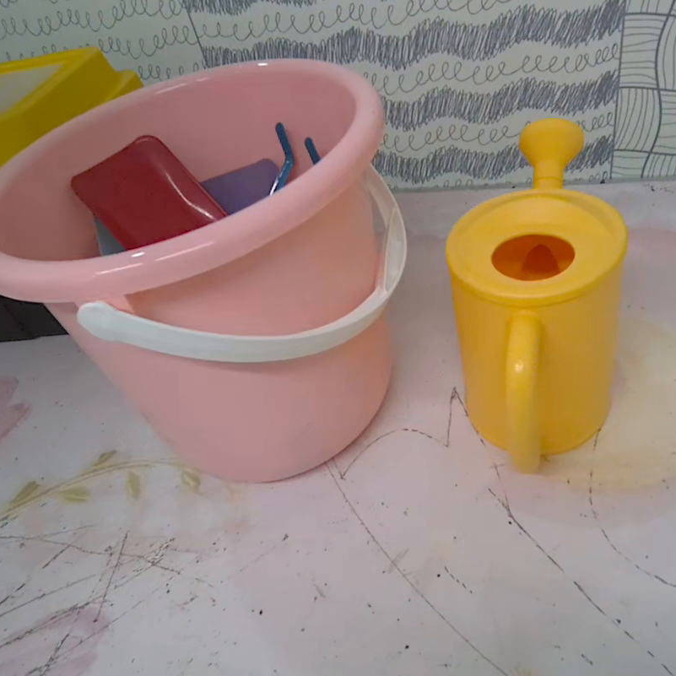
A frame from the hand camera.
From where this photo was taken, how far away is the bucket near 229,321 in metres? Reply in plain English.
Its depth is about 0.260 metres.

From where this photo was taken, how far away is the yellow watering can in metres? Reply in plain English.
Its depth is about 0.304 metres.

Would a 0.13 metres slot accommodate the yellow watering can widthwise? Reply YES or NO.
YES

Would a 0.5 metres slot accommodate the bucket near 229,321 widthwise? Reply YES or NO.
YES

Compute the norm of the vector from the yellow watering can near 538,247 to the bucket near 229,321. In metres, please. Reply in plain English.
Estimated: 0.163 metres.

